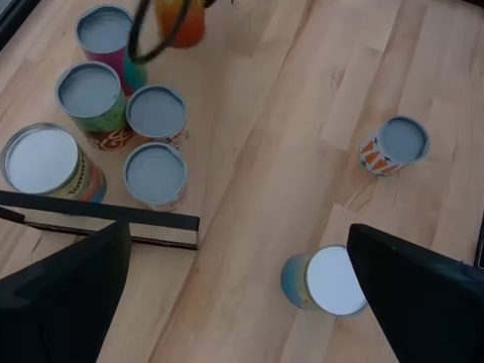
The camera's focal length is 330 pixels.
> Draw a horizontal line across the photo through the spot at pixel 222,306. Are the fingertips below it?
No.
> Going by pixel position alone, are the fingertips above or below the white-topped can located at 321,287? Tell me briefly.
The fingertips appear above the white-topped can located at 321,287 in the image.
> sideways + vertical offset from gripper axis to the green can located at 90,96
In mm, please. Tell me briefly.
Move 137 millimeters to the left and 28 millimeters up.
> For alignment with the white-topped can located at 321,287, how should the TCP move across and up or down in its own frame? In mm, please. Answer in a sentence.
It's 89 millimeters to the right and 144 millimeters down in the gripper's frame.
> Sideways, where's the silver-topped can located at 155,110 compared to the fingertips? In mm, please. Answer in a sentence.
The off-center distance of the silver-topped can located at 155,110 from the gripper centerline is 77 millimeters to the left.
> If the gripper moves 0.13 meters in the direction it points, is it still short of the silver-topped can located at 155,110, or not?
Yes.
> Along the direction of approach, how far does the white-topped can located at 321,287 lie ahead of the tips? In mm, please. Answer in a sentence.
The approach depth from the fingertips to the white-topped can located at 321,287 is about 163 millimeters.
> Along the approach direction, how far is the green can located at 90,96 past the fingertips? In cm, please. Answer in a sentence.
The fingertips would draw even with the green can located at 90,96 after a forward move of 23.6 centimeters.
